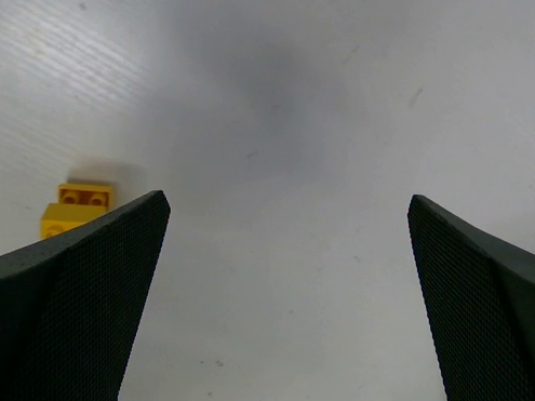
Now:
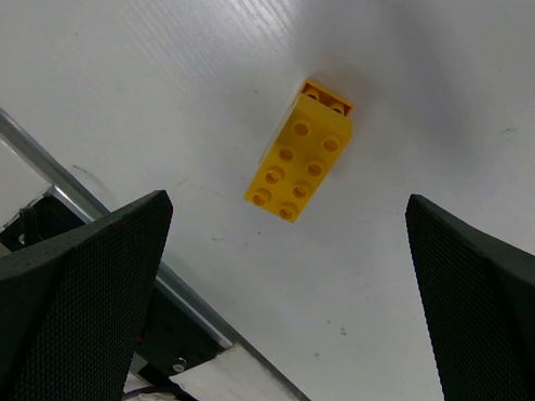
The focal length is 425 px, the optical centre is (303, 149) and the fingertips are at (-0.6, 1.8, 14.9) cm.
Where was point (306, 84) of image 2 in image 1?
[62, 190]
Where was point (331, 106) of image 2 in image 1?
[89, 201]
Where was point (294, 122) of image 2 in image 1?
[45, 232]
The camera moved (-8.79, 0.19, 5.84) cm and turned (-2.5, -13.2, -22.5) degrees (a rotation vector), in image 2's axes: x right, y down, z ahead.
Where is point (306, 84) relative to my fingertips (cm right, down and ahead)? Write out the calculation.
Match in image 1: (62, 190)
Lens distortion: small
Corrected for the turn = (62, 190) rotated by (2.5, 13.2, 22.5) degrees = (182, 100)
Shift in x = 182 - 306 = -124 px
Pixels from centre = 182 - 303 = -121 px
Depth = (focal length * move right - pixels from centre * move ahead) / shift = (425 * (-8.79) - (-121) * 5.84) / (-124) = (-3735.75 - (-706.64)) / (-124) = -3029.11 / (-124) = 24.4 cm
Right of the camera = (x - centre x) * depth / focal length = (306 - 303) * 24.4 / 425 = 0.2 cm
Down from the camera = (y - centre y) * depth / focal length = (84 - 149) * 24.4 / 425 = -3.7 cm
From the fingertips = (right, down, depth) - fingertips = (0.2, -3.7, 24.4) - (-0.6, 1.8, 14.9) = (0.8, -5.5, 9.5) cm
Between the fingers? no
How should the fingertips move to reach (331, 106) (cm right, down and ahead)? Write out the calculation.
Match in image 1: (89, 201)
Lens distortion: small
Corrected for the turn = (89, 201) rotated by (2.5, 13.2, 22.5) degrees = (199, 119)
Shift in x = 199 - 331 = -132 px
Pixels from centre = 199 - 303 = -104 px
Depth = (focal length * move right - pixels from centre * move ahead) / shift = (425 * (-8.79) - (-104) * 5.84) / (-132) = (-3735.75 - (-607.36)) / (-132) = -3128.39 / (-132) = 23.7 cm
Right of the camera = (x - centre x) * depth / focal length = (331 - 303) * 23.7 / 425 = 1.6 cm
Down from the camera = (y - centre y) * depth / focal length = (106 - 149) * 23.7 / 425 = -2.4 cm
From the fingertips = (right, down, depth) - fingertips = (1.6, -2.4, 23.7) - (-0.6, 1.8, 14.9) = (2.2, -4.2, 8.8) cm
Between the fingers? no
